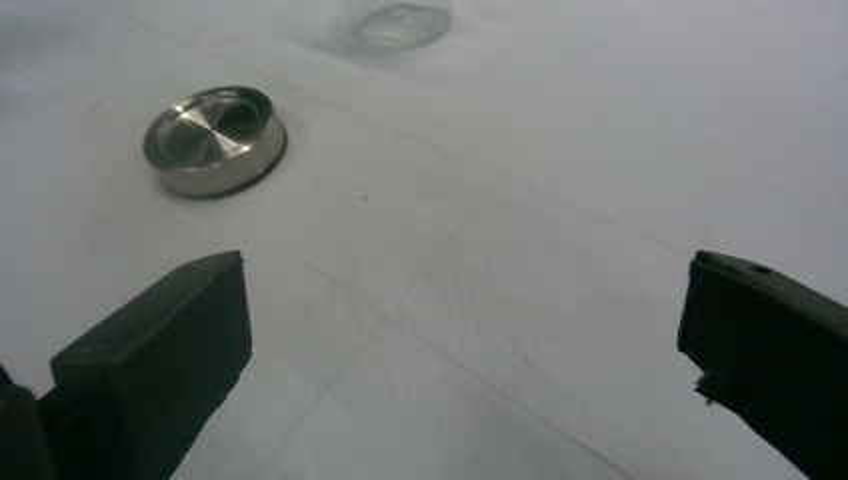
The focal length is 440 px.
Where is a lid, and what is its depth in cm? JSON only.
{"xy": [215, 137], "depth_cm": 23.0}
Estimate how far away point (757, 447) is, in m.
0.14
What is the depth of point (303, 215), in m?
0.21
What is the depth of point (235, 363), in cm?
8.1
